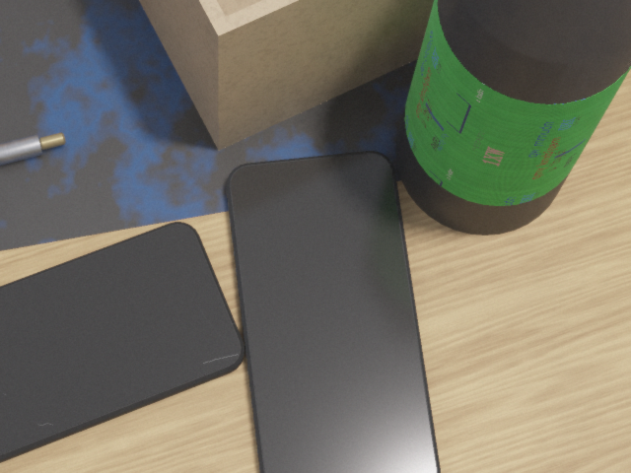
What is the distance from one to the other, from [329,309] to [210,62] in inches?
4.72

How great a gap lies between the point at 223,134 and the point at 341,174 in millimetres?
54

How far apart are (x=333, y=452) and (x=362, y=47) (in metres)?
0.17

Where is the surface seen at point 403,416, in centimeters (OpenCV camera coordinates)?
(3.7, 7.5, 69.6)

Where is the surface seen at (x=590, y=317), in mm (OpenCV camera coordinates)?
(118, 35, 722)

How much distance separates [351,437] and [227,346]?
6.4 centimetres

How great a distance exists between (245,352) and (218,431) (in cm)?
3.6

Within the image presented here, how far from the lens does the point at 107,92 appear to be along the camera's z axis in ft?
2.43

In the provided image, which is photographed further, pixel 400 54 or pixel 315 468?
pixel 400 54

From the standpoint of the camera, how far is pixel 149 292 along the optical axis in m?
0.71

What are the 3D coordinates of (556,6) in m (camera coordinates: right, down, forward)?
(0.077, -0.074, 0.536)

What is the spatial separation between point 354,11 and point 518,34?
12.9 cm

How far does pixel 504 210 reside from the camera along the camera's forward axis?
69.9 cm

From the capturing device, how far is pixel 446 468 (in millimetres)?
699

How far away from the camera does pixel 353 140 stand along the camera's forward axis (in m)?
0.74

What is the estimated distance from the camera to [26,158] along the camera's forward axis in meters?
0.72

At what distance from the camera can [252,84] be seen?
683mm

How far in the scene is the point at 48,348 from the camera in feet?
2.29

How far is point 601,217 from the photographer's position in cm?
73.6
